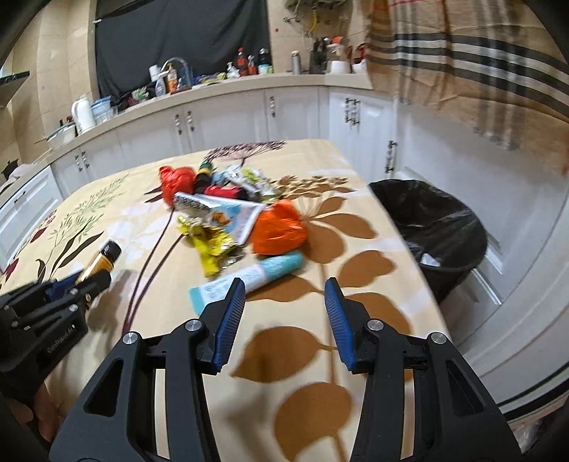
| Distance (the orange bag at (279, 227), the black-lined trash bin at (434, 227)) | 0.405 meters |
| pixel (360, 87) to pixel (267, 360) depth separation | 0.565 meters |
| depth diff pixel (280, 103) - pixel (224, 288) | 0.879 meters |
| the black-lined trash bin at (434, 227) or the orange bag at (279, 227) nearer camera | The orange bag |
| distance from camera to pixel (315, 357) | 0.115 meters |
| farther from camera (pixel (346, 191) vs pixel (448, 223)) | Pixel (448, 223) |
| pixel (346, 191) ↔ pixel (315, 357) distance | 0.200 meters |
